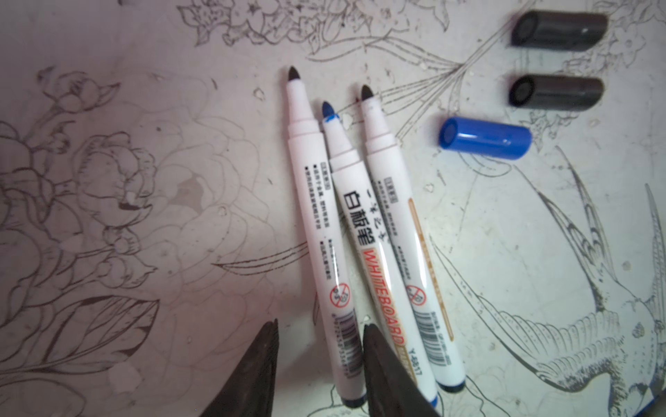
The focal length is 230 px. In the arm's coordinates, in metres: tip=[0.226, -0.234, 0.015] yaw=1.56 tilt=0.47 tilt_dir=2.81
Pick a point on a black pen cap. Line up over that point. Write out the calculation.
Black pen cap: pixel (537, 91)
Where the gripper would land: (315, 329)
Error right in the image ≈ 0.095 m
Error up in the image ≈ 0.094 m
Image right, in the arm's axes = (cos(yaw), sin(yaw)) = (cos(1.56), sin(1.56)) = (0.011, 1.000)
Image up, in the arm's axes = (-sin(yaw), cos(yaw)) = (-1.000, 0.011)
Move = error right × image right + error up × image up = 0.095 × (0.011, 1.000) + 0.094 × (-1.000, 0.011) = (-0.093, 0.096) m
New position = tip + move = (0.226, -0.234) + (-0.093, 0.096) = (0.133, -0.138) m
Distance to move = √((-0.093)² + 0.096²) = 0.134 m
Lined up before moving (within 0.02 m)? 0.134 ≥ 0.02, so no
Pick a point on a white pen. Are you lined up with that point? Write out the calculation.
White pen: pixel (387, 164)
Where the gripper would land: (315, 329)
Error right in the image ≈ 0.026 m
Error up in the image ≈ 0.065 m
Image right, in the arm's axes = (cos(yaw), sin(yaw)) = (cos(1.56), sin(1.56)) = (0.011, 1.000)
Image up, in the arm's axes = (-sin(yaw), cos(yaw)) = (-1.000, 0.011)
Move = error right × image right + error up × image up = 0.026 × (0.011, 1.000) + 0.065 × (-1.000, 0.011) = (-0.065, 0.027) m
New position = tip + move = (0.226, -0.234) + (-0.065, 0.027) = (0.161, -0.207) m
Distance to move = √((-0.065)² + 0.027²) = 0.070 m
Lined up (within 0.02 m)? 0.070 ≥ 0.02, so no
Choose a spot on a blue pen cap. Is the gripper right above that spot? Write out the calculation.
Blue pen cap: pixel (466, 135)
Where the gripper would land: (315, 329)
Error right in the image ≈ 0.060 m
Error up in the image ≈ 0.077 m
Image right, in the arm's axes = (cos(yaw), sin(yaw)) = (cos(1.56), sin(1.56)) = (0.011, 1.000)
Image up, in the arm's axes = (-sin(yaw), cos(yaw)) = (-1.000, 0.011)
Move = error right × image right + error up × image up = 0.060 × (0.011, 1.000) + 0.077 × (-1.000, 0.011) = (-0.076, 0.061) m
New position = tip + move = (0.226, -0.234) + (-0.076, 0.061) = (0.150, -0.173) m
Distance to move = √((-0.076)² + 0.061²) = 0.097 m
Lined up (within 0.02 m)? 0.097 ≥ 0.02, so no
